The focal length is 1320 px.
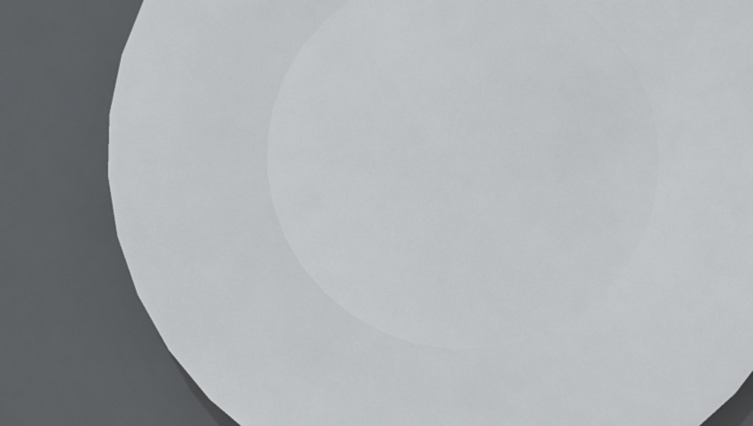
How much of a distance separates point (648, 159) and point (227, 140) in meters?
0.12

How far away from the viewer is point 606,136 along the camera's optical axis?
0.39 m

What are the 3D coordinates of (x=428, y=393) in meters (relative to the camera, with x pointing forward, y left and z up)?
(0.369, -0.014, -0.050)

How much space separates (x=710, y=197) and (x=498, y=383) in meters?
0.08

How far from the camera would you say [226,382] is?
360mm

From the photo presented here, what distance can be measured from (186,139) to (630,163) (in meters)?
0.13

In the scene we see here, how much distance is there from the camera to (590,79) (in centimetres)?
39.0

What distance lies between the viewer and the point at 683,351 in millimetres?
365

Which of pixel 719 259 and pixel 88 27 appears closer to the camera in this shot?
pixel 719 259

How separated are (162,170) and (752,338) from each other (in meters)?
0.17

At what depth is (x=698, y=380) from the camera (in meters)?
0.36

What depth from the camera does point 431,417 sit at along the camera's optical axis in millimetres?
365

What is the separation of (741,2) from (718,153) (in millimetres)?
44

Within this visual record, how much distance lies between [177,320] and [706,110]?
0.16m

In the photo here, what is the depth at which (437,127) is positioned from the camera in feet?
1.27

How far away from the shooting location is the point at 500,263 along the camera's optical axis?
14.98 inches

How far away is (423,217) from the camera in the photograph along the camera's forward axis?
0.38 m

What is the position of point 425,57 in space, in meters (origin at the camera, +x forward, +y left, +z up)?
(0.391, -0.015, 0.046)

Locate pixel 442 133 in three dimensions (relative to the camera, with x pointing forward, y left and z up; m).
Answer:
(0.387, -0.019, 0.023)
